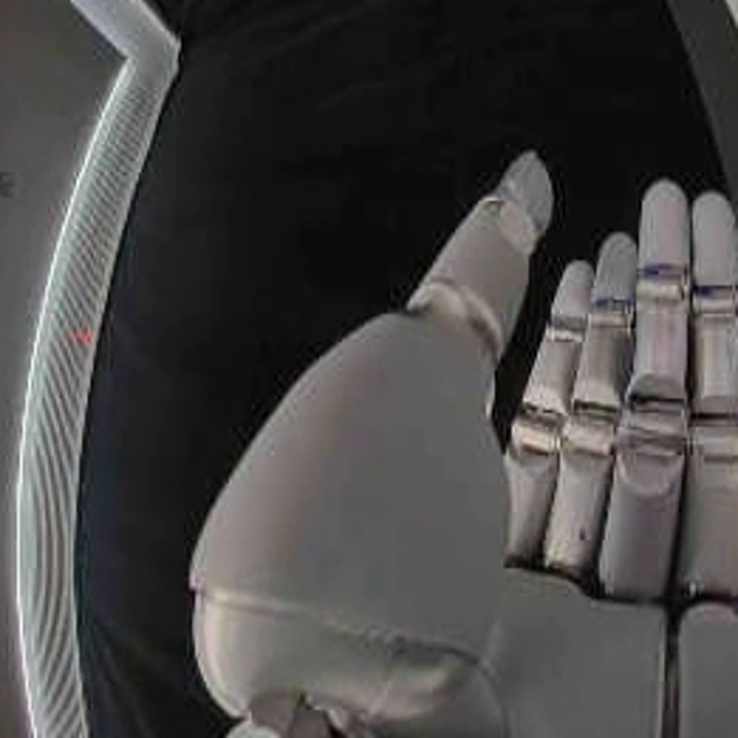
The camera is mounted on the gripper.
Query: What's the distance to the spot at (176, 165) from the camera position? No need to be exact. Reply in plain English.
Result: 133cm from the camera.
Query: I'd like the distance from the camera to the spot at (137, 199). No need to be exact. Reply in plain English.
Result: Maybe 146cm.
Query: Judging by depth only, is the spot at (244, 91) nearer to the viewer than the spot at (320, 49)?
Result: no
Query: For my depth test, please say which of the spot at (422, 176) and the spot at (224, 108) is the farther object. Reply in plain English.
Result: My answer is the spot at (224, 108).
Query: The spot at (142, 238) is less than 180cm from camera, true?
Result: yes
